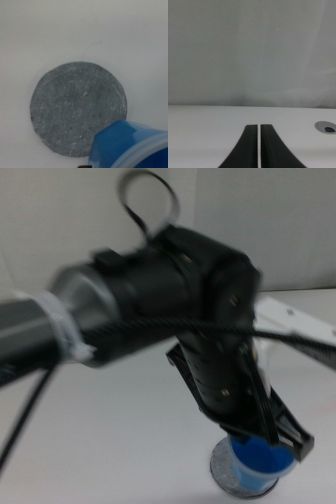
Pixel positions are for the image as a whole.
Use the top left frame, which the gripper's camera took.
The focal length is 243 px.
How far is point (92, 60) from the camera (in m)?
0.226
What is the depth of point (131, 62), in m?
0.231
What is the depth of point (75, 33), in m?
0.223
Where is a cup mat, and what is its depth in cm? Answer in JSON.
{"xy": [77, 115], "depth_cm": 21.9}
